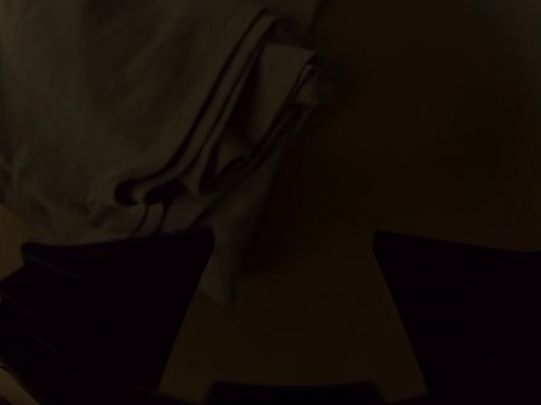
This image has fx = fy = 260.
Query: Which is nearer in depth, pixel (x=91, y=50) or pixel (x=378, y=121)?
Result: pixel (x=91, y=50)
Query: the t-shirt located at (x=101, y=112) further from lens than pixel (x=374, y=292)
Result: no
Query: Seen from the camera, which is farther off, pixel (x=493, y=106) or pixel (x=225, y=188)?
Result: pixel (x=493, y=106)
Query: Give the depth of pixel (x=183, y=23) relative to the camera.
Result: approx. 10 cm
